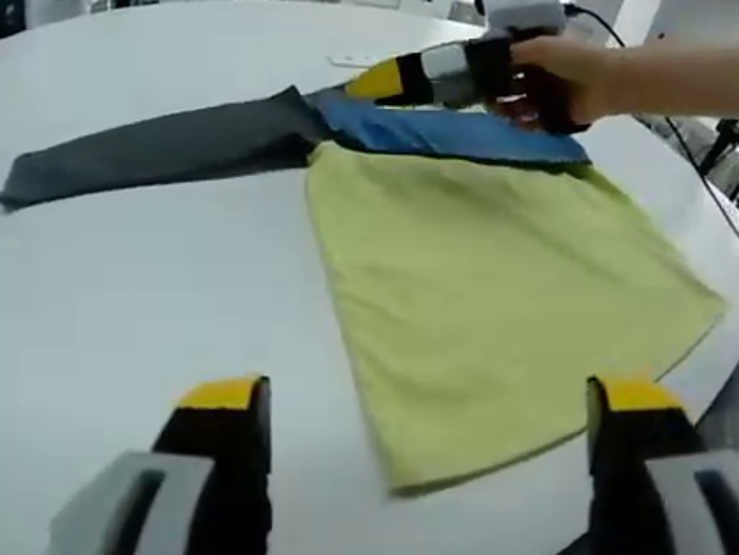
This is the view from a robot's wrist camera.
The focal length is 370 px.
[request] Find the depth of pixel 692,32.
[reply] 98.7 in
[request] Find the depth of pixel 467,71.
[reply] 8.8 in
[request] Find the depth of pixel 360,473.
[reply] 6.0 in
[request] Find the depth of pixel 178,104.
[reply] 13.2 in
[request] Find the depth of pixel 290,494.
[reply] 5.5 in
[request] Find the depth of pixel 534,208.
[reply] 12.2 in
